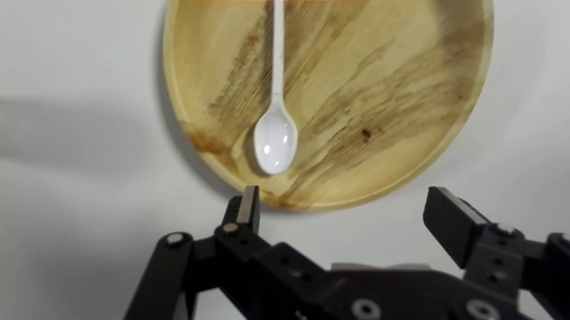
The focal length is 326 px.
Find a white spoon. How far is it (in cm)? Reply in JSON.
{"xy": [276, 137], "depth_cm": 29.1}
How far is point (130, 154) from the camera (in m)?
0.324
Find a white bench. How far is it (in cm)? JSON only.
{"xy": [343, 235], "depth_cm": 37.3}
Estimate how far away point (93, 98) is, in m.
0.304
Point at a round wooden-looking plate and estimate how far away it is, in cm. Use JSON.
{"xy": [392, 84], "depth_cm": 28.0}
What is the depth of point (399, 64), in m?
0.274
